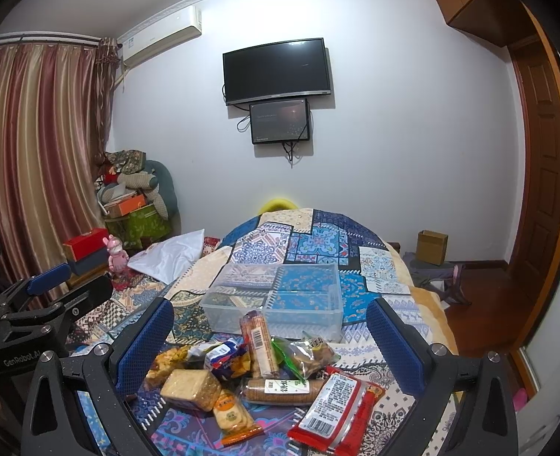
3D dist pixel (234, 58) to pixel (312, 254) (centimetres): 146
direct distance pixel (300, 210)–pixel (146, 82) (centimetres): 192
pixel of the bed: (313, 232)
